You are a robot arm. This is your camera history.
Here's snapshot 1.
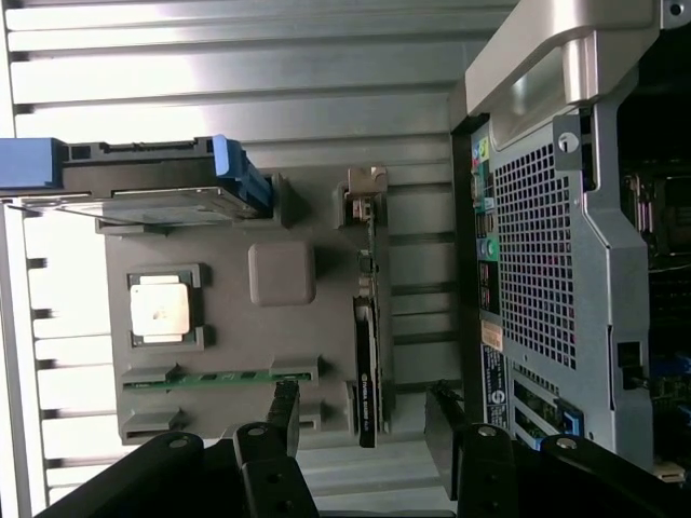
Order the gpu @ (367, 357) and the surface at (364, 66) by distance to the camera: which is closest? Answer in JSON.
{"value": "gpu @ (367, 357)"}
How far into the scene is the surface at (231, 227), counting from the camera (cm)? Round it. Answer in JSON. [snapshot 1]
{"value_cm": 33}
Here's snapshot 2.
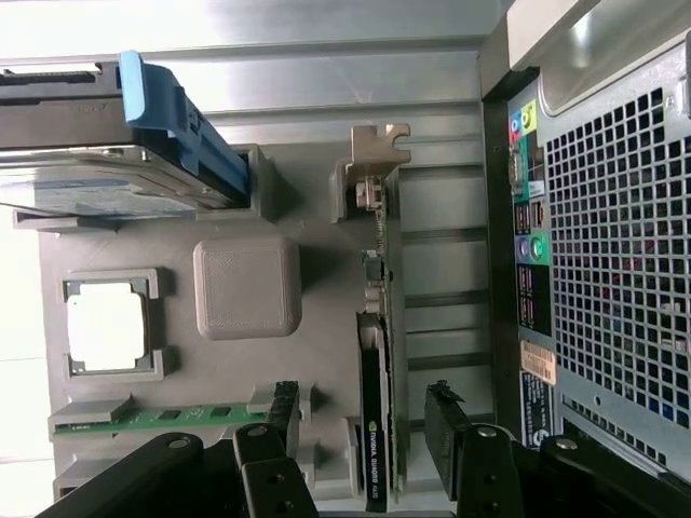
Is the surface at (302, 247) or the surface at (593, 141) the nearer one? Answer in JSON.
{"value": "surface at (593, 141)"}
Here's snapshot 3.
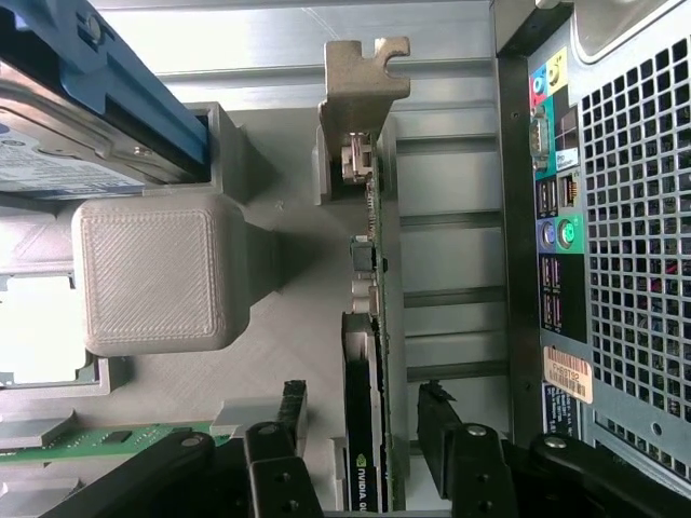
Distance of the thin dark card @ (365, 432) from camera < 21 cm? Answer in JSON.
{"value": true}
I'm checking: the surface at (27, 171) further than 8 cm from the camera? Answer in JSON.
{"value": true}
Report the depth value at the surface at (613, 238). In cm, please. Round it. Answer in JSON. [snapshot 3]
{"value_cm": 15}
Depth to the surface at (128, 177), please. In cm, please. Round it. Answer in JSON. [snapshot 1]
{"value_cm": 18}
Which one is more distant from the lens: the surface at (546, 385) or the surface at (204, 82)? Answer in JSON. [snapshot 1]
{"value": "surface at (204, 82)"}
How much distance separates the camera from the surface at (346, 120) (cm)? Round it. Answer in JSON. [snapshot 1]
{"value_cm": 33}
